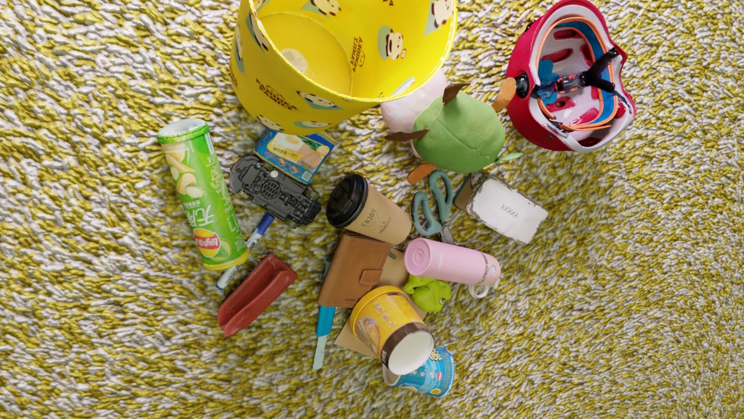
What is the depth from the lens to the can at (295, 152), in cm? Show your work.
Edge pixels: (265, 128), (322, 164)
Actual span across the view ≈ 10.1 cm
Apparent span = √((322 - 265)² + (164 - 128)²) = 67 px
Focal length ≈ 530 px
Depth = focal length · actual span / apparent span = 530 · 10.1 / 67 = 79.9 cm
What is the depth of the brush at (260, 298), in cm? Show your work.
Edge pixels: (286, 264), (221, 329)
Actual span across the view ≈ 14.7 cm
Apparent span = √((286 - 221)² + (329 - 264)²) = 92 px
Depth = focal length · actual span / apparent span = 530 · 14.7 / 92 = 84.7 cm
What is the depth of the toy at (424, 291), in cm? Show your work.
Edge pixels: (403, 289), (450, 289)
Actual span across the view ≈ 8.8 cm
Apparent span = 450 - 403 = 47 px
Depth = focal length · actual span / apparent span = 530 · 8.8 / 47 = 99.2 cm
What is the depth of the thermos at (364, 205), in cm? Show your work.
Edge pixels: (335, 186), (402, 242)
Actual span across the view ≈ 14.2 cm
Apparent span = √((402 - 335)² + (242 - 186)²) = 87 px
Depth = focal length · actual span / apparent span = 530 · 14.2 / 87 = 86.5 cm
